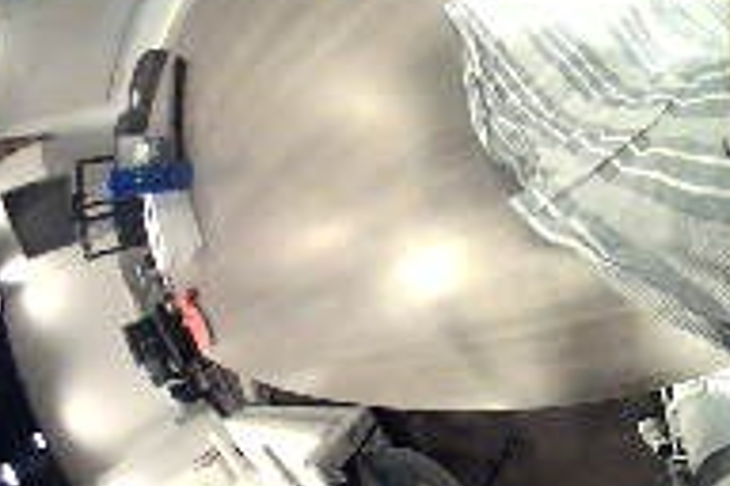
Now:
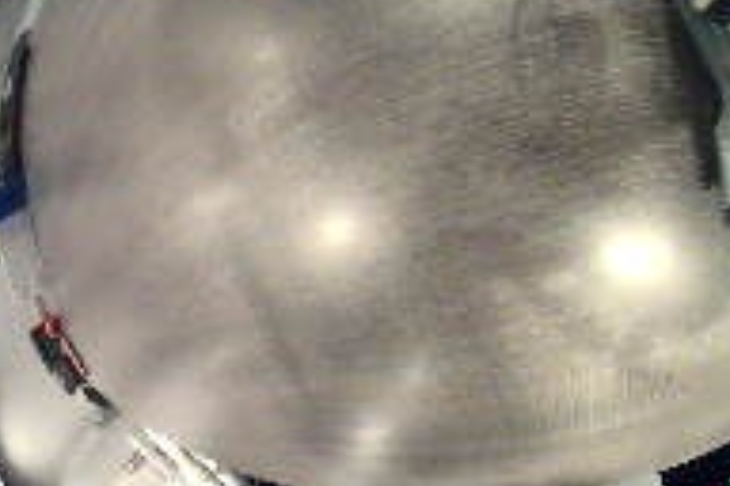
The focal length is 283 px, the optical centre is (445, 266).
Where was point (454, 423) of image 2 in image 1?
[589, 284]
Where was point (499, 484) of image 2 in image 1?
[616, 360]
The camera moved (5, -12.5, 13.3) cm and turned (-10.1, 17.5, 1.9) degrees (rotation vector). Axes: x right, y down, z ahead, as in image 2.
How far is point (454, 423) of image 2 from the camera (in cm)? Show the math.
Same point in image 1: (589, 284)
Lens distortion: too large to triangulate
Depth: about 15.2 cm
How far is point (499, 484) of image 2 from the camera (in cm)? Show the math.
Same point in image 1: (616, 360)
Lens distortion: too large to triangulate
Depth: about 18.2 cm
